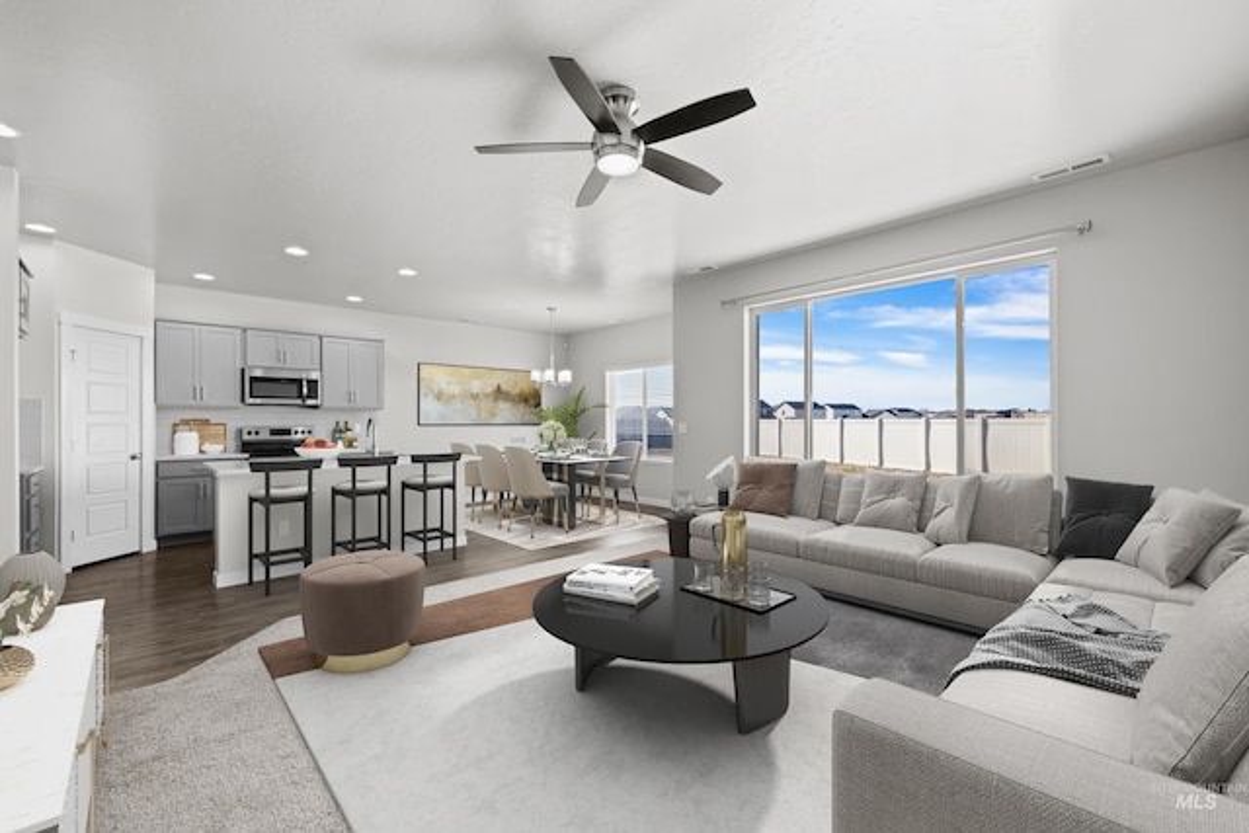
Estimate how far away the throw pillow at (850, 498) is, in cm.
406.2
